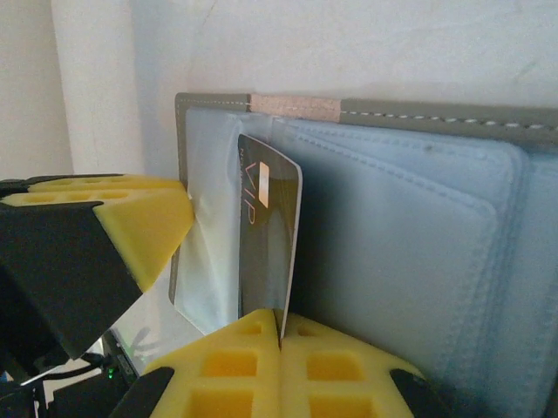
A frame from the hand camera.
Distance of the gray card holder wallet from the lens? 6.4 centimetres
